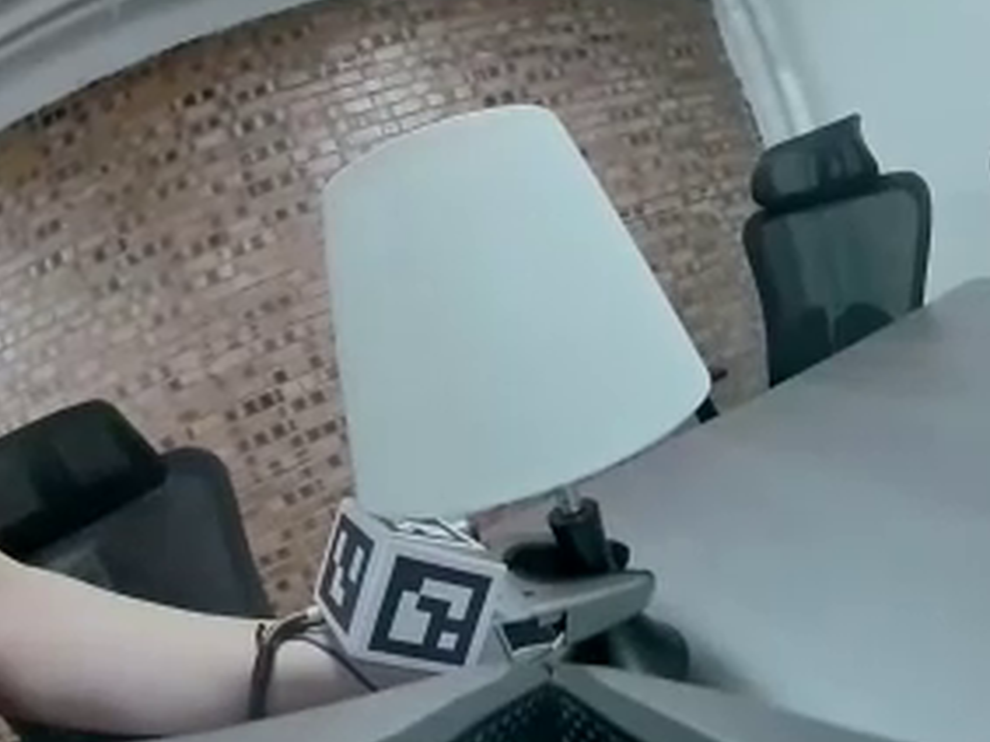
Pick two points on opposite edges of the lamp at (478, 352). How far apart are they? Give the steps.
Real size ≈ 16.2 cm
Edges: (339, 373), (678, 323)
Size in pixels = √((678 - 339)² + (373 - 323)²) = 343 px
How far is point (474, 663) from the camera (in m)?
0.26
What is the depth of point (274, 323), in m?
1.73
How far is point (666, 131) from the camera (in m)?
2.12
